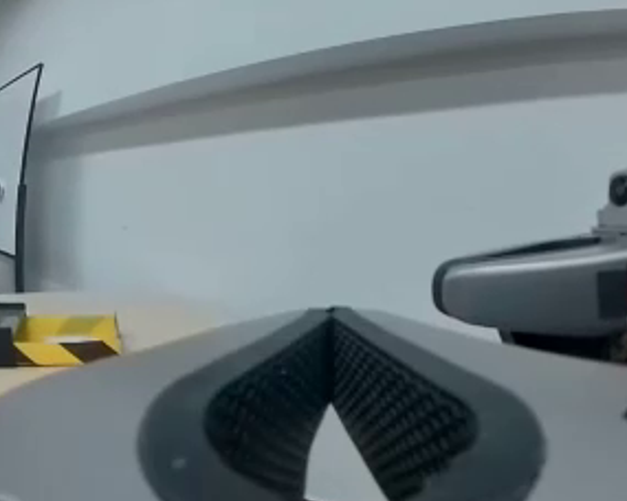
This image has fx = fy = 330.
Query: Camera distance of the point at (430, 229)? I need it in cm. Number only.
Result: 84.5
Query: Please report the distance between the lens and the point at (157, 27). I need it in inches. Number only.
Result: 39.3
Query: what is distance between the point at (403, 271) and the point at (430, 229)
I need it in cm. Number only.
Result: 13.2
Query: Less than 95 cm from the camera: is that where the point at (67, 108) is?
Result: nope
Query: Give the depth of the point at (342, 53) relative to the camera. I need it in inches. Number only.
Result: 30.5
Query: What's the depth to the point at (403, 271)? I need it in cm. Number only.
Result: 88.6
